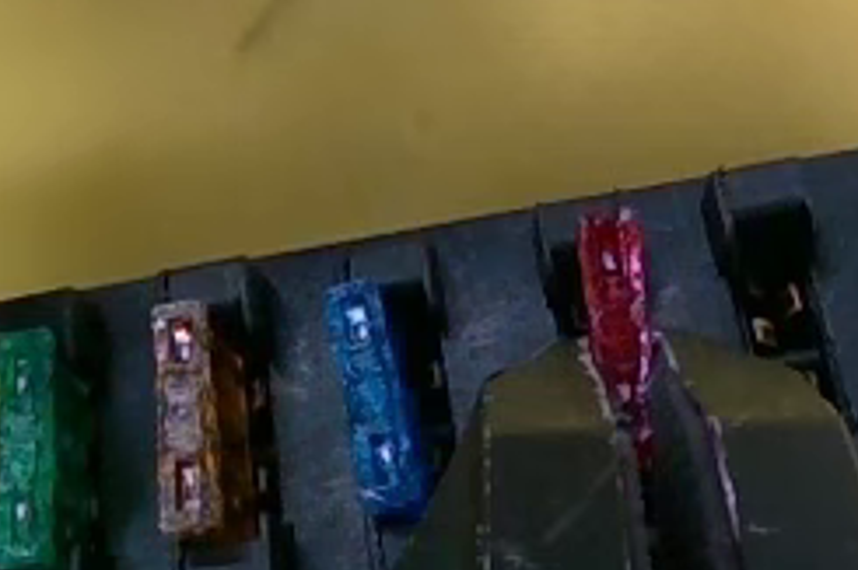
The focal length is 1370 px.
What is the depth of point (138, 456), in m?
0.12
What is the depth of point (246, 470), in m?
0.11
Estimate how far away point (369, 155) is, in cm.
15.9
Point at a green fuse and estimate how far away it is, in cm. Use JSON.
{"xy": [40, 407], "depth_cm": 11.5}
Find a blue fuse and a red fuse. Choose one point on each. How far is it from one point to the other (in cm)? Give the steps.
Blue fuse: at (383, 414), depth ≈ 11.1 cm
Red fuse: at (611, 243), depth ≈ 11.7 cm
Difference in the image plane ≈ 2.4 cm
Depth difference = 11.7 - 11.1 = 0.6 cm
Total distance = √(difference in the image plane² + depth difference²) = √(2.4² + 0.6²) = 2.5 cm
